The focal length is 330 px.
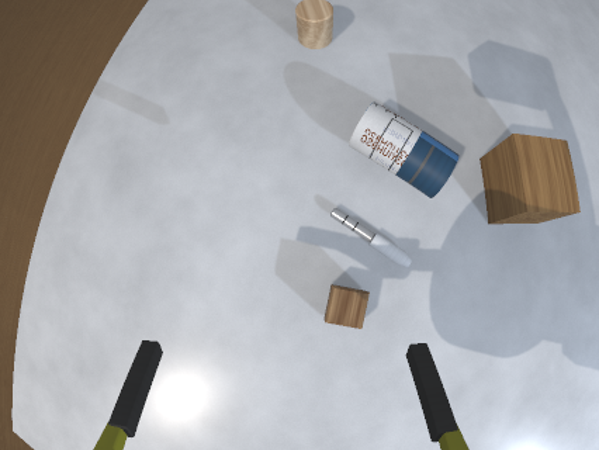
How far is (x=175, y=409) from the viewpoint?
19.0 cm

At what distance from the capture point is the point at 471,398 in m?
0.180

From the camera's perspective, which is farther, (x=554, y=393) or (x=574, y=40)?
(x=574, y=40)

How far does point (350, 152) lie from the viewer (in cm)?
21.0

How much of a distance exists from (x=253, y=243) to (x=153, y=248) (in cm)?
7.1

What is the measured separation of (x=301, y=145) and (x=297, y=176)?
0.85 inches

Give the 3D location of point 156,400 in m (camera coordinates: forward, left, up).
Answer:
(0.191, 0.100, -0.122)

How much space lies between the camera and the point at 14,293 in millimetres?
1123

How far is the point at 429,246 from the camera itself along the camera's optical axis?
198mm

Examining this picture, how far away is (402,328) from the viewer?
0.191 metres

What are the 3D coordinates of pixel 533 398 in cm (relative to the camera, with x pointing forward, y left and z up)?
(17.5, -17.6, -12.6)

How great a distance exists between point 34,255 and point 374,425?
0.297m

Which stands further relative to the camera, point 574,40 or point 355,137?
point 574,40

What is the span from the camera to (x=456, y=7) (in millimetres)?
226

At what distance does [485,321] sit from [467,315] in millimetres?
15

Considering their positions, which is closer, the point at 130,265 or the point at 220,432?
the point at 220,432

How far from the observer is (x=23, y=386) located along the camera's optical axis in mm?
197
